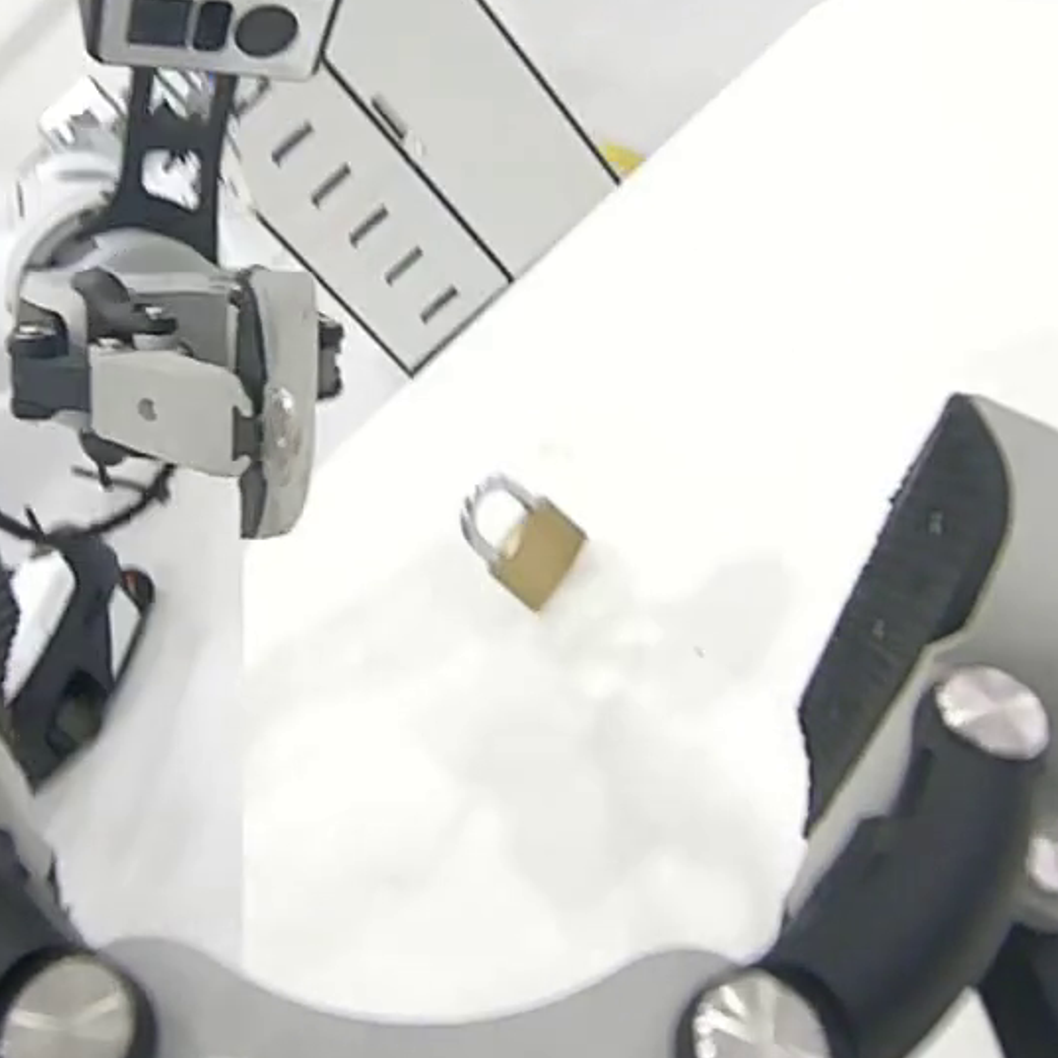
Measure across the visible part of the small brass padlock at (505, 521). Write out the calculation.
Actual span ≈ 6.0 cm
Opposite edges: (472, 488), (564, 580)
Apparent span = √((564 − 472)² + (580 − 488)²) = 130 px
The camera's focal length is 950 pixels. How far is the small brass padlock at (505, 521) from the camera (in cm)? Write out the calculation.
Depth = focal length × actual span ÷ apparent span = 950 × 6.0 ÷ 130 = 43.8 cm
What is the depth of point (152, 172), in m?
0.351
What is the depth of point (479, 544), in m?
0.437
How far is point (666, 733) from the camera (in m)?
0.337
